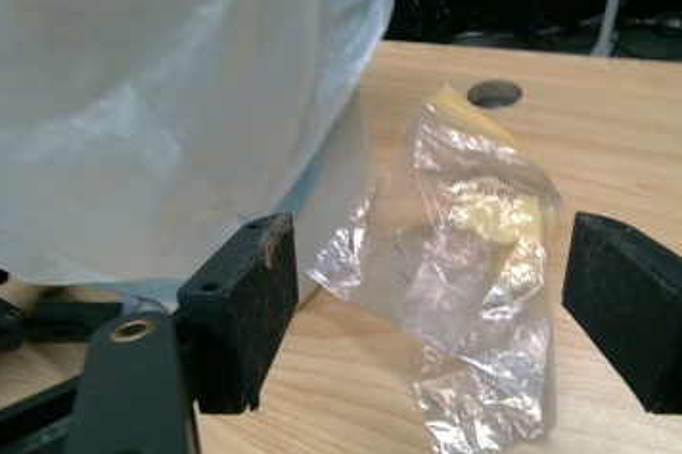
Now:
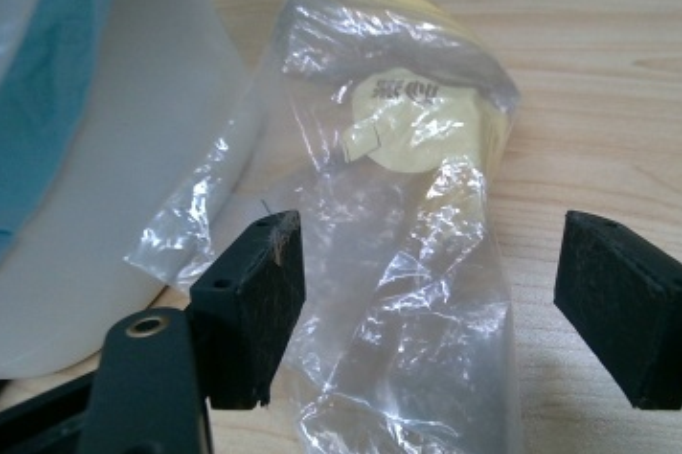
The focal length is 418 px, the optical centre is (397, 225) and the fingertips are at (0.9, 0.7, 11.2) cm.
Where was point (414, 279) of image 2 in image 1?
[502, 301]
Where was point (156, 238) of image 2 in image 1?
[326, 259]
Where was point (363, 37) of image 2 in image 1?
[464, 151]
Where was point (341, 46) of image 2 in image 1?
[451, 156]
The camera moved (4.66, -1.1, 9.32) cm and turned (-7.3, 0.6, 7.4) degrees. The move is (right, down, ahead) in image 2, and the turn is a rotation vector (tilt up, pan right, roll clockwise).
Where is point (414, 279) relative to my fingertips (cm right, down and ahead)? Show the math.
Same point in image 1: (502, 301)
Lens distortion: small
Corrected for the turn = (502, 301) rotated by (7.3, -0.6, -7.4) degrees = (501, 233)
Shift in x = 501 - 414 = 87 px
Pixels from centre = 501 - 397 = 104 px
Depth = (focal length * move right - pixels from centre * move ahead) / shift = (418 * 4.66 - 104 * 9.32) / 87 = (1947.88 - 969.28) / 87 = 978.6 / 87 = 11.2 cm
Right of the camera = (x - centre x) * depth / focal length = (414 - 397) * 11.2 / 418 = 0.5 cm
Down from the camera = (y - centre y) * depth / focal length = (279 - 225) * 11.2 / 418 = 1.4 cm
From the fingertips = (right, down, depth) - fingertips = (0.5, 1.4, 11.2) - (0.9, 0.7, 11.2) = (-0.4, 0.7, 0.0) cm
If I closed now, would that point be between the fingertips? yes
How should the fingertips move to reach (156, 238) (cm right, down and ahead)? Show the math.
Same point in image 1: (326, 259)
Lens distortion: small
Corrected for the turn = (326, 259) rotated by (7.3, -0.6, -7.4) degrees = (323, 215)
Shift in x = 323 - 156 = 167 px
Pixels from centre = 323 - 397 = -74 px
Depth = (focal length * move right - pixels from centre * move ahead) / shift = (418 * 4.66 - (-74) * 9.32) / 167 = (1947.88 - (-689.68)) / 167 = 2637.56 / 167 = 15.8 cm
Right of the camera = (x - centre x) * depth / focal length = (156 - 397) * 15.8 / 418 = -9.1 cm
Down from the camera = (y - centre y) * depth / focal length = (238 - 225) * 15.8 / 418 = 0.5 cm
From the fingertips = (right, down, depth) - fingertips = (-9.1, 0.5, 15.8) - (0.9, 0.7, 11.2) = (-10.0, -0.2, 4.6) cm
If I closed now, would that point be between the fingertips? no
